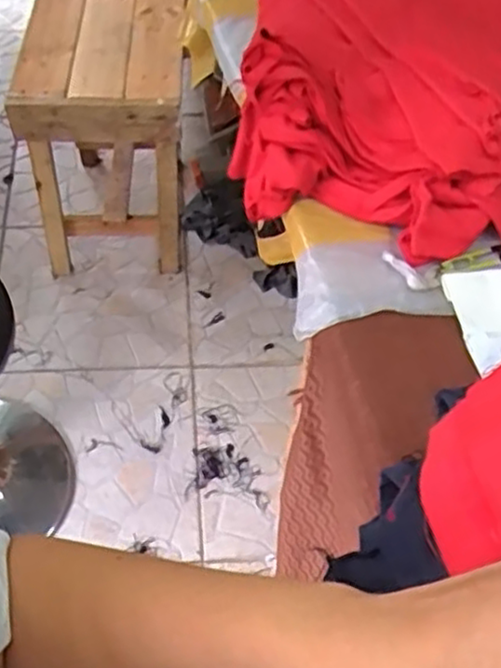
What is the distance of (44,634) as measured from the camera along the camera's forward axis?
11.90 inches

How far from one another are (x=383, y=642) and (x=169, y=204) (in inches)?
51.98

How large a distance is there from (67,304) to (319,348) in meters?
0.971

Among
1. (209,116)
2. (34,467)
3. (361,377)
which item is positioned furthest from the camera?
(209,116)

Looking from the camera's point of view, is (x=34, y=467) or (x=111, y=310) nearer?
(x=34, y=467)

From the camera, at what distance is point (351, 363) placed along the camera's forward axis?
628mm

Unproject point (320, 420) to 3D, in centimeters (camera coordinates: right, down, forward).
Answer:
(7.2, 9.3, 71.6)

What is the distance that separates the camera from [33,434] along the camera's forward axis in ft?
4.532

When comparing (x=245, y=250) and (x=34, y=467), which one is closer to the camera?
(x=34, y=467)

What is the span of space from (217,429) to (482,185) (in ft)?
2.496

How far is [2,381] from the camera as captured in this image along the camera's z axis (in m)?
1.376

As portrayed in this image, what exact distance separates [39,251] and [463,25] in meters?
1.045

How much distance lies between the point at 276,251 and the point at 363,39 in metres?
0.277

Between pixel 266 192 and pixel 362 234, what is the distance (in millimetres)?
113

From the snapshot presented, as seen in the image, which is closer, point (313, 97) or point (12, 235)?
point (313, 97)

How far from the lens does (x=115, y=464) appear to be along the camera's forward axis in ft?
4.199

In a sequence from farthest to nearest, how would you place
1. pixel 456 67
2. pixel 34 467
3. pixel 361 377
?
pixel 34 467
pixel 456 67
pixel 361 377

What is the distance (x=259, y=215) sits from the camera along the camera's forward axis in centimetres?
78.1

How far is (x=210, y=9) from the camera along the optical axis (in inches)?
44.07

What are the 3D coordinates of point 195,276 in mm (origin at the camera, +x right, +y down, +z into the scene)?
(-128, -121, 1589)

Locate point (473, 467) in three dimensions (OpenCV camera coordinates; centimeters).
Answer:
(10.2, 6.2, 31.8)

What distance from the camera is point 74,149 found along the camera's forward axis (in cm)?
175.4

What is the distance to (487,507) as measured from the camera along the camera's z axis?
1.006 feet
